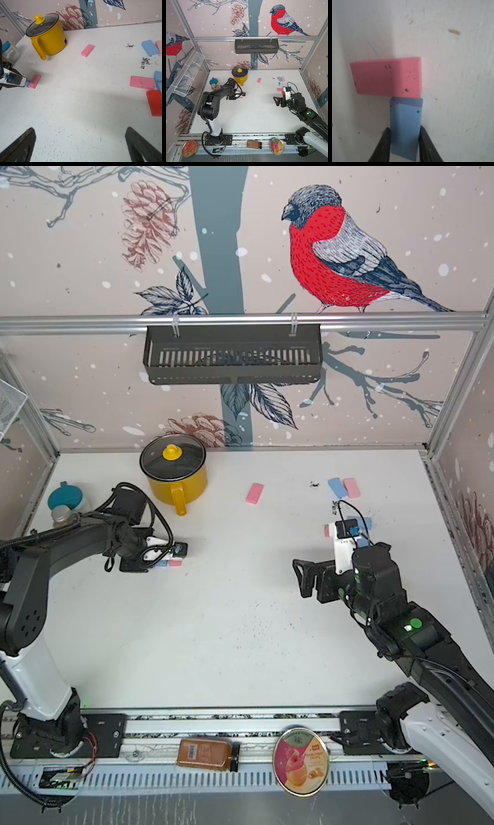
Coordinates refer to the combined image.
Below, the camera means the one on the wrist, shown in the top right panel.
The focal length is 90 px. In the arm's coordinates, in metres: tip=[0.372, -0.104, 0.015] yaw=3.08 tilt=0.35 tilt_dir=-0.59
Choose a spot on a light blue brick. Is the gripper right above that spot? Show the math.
Light blue brick: at (405, 115)
Where the gripper would land: (404, 130)
Error right in the picture: about 0.004 m
Error up in the picture: about 0.027 m
Picture right, in the arm's axes = (cos(yaw), sin(yaw)) = (cos(3.08), sin(3.08)) = (-0.998, 0.062)
Picture up, in the arm's axes = (-sin(yaw), cos(yaw)) = (-0.062, -0.998)
Move = error right * picture right + error up * picture up = 0.004 * (-0.998, 0.062) + 0.027 * (-0.062, -0.998) = (-0.006, -0.027) m
Goal = tip + move = (0.372, -0.104) + (-0.006, -0.027) = (0.366, -0.131) m
Distance to move = sqrt((-0.006)^2 + (-0.027)^2) = 0.028 m
Lined up (within 0.02 m)? 0.028 >= 0.02, so no
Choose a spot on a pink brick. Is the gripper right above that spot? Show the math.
Pink brick: at (386, 77)
Where the gripper would land: (404, 130)
Error right in the picture: about -0.011 m
Error up in the picture: about 0.056 m
Picture right, in the arm's axes = (cos(yaw), sin(yaw)) = (cos(3.08), sin(3.08)) = (-0.998, 0.062)
Picture up, in the arm's axes = (-sin(yaw), cos(yaw)) = (-0.062, -0.998)
Move = error right * picture right + error up * picture up = -0.011 * (-0.998, 0.062) + 0.056 * (-0.062, -0.998) = (0.008, -0.057) m
Goal = tip + move = (0.372, -0.104) + (0.008, -0.057) = (0.380, -0.161) m
Distance to move = sqrt(0.008^2 + (-0.057)^2) = 0.058 m
Lined up (within 0.02 m)? 0.058 >= 0.02, so no
